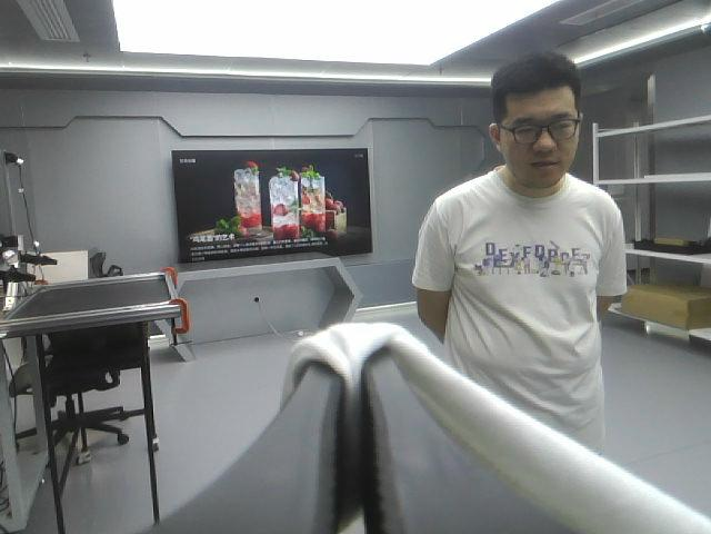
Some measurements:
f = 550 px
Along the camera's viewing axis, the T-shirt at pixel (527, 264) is 112.9cm out.
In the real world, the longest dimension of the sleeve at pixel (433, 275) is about 16.5cm.
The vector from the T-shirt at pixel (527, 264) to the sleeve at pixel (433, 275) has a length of 21.3cm.
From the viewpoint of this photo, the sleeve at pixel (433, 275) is 125.0cm away.
